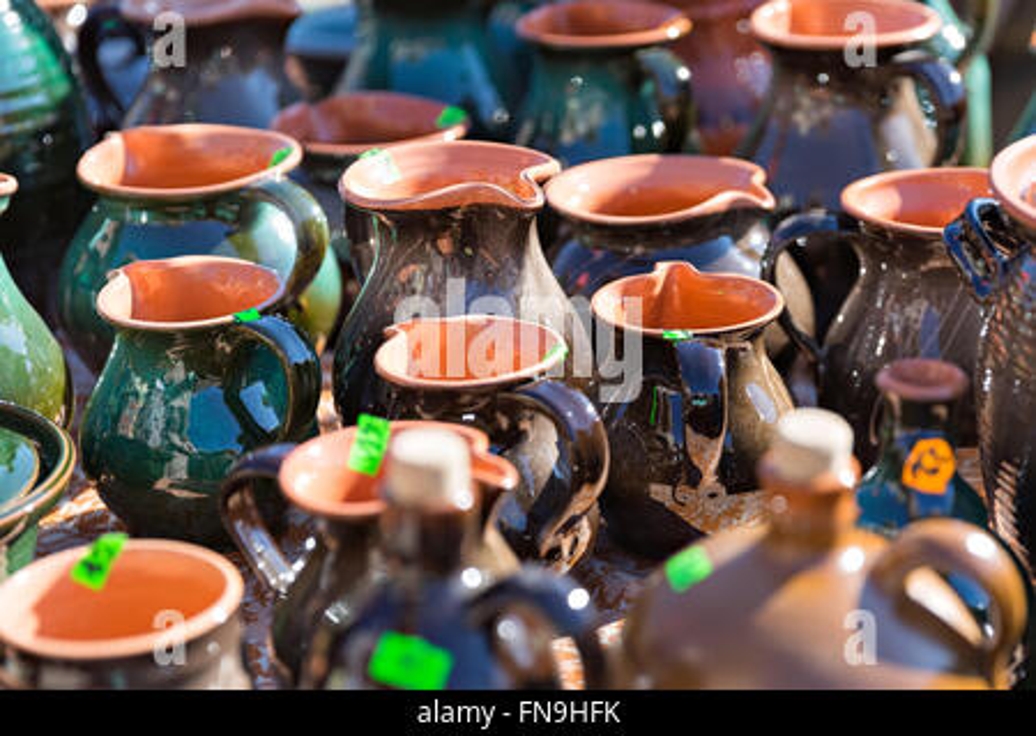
From the look of it, the brown glazed pitcher located at x=823, y=589 is 102.5 centimeters from the camera.
In reality, the blurred background pottery located at x=687, y=403 is 9.9 centimeters wide.
In camera coordinates, the blurred background pottery located at x=687, y=403 has a depth of 132.6 centimeters.
A ruler laid along the green price tag located at x=408, y=663 would read about 3.4 centimeters.
Width-wise, the teal glazed pottery located at x=192, y=389 comes in at 12.0 centimeters.
The width across the brown glazed pitcher located at x=823, y=589 works out to 16.0 centimeters.
The true length of the blurred background pottery located at x=687, y=403, not its pixel size, is 15.3 centimeters.
Depth comparison of the teal glazed pottery located at x=192, y=389 and the green price tag located at x=408, y=663: the farther is the teal glazed pottery.
